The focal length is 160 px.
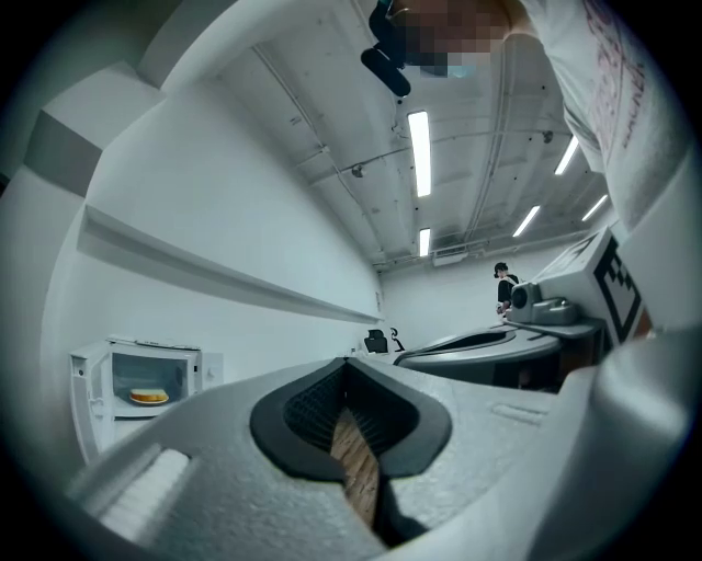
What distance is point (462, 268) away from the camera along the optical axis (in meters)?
4.12

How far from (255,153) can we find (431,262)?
184.54 inches

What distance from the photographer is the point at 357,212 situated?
2.69m

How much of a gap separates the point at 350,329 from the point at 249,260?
6.777ft

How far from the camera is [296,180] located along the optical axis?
1.71 metres

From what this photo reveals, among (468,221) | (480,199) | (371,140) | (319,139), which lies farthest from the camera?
(468,221)

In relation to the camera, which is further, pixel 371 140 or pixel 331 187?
pixel 331 187

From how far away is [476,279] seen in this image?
12.752 ft

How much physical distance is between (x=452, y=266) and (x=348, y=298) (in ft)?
11.47

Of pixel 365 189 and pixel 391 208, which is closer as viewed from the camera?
pixel 365 189

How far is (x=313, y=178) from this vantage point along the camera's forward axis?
1953mm

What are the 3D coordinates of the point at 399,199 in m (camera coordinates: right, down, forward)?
(0.869, -1.400, 2.656)

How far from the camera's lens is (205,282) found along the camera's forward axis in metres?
0.81

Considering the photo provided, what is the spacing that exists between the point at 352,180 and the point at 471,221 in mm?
3105

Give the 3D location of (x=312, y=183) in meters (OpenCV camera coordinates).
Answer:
(-0.498, -1.277, 1.975)

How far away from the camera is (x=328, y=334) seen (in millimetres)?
2042

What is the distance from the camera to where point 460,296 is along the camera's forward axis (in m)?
3.94

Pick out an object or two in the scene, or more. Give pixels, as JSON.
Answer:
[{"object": "person", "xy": [504, 286]}, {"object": "food", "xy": [149, 397]}]
